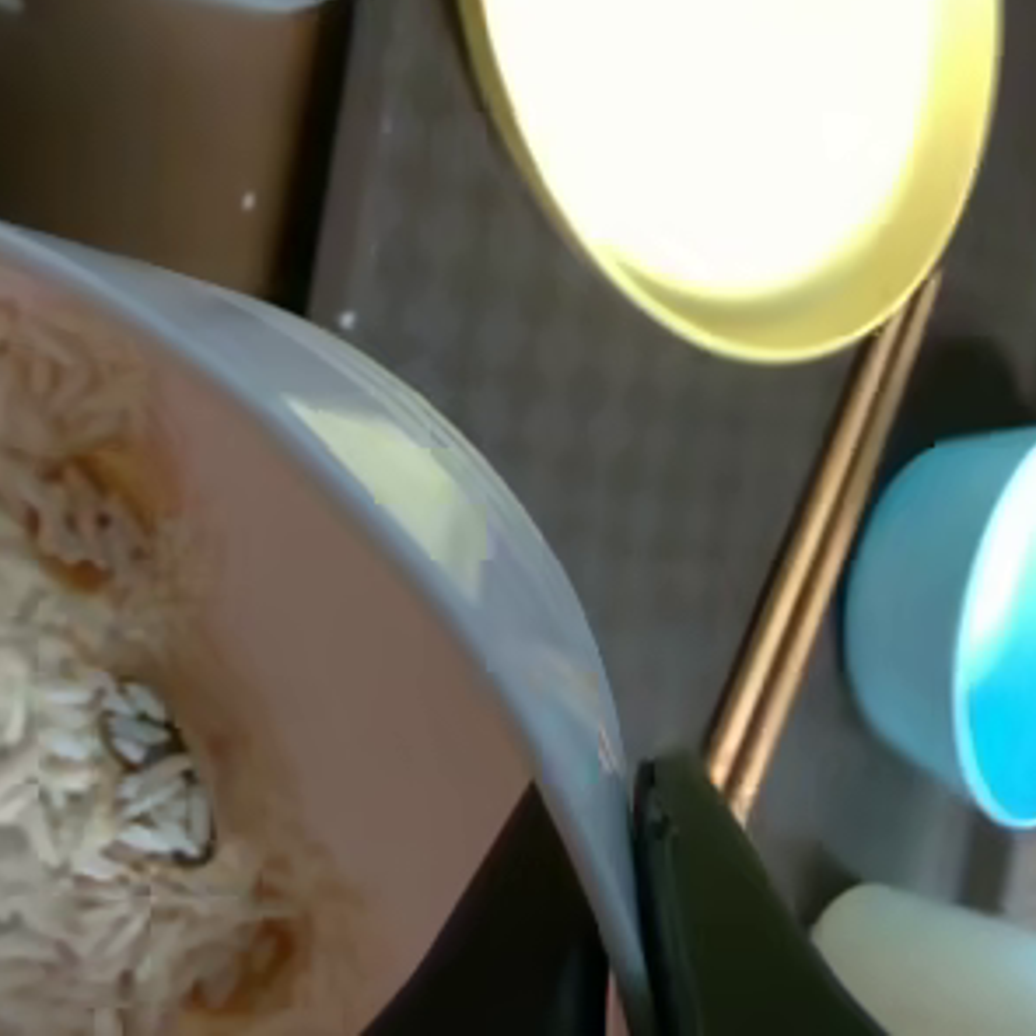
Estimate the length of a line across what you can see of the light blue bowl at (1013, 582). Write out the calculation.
Real size: about 11.3 cm
Edges: (987, 808), (1009, 431)
Size in the image = sqrt((1009 - 987)^2 + (808 - 431)^2) = 378 px
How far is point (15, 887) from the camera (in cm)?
12.7
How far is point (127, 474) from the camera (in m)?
0.120
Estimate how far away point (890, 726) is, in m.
0.331
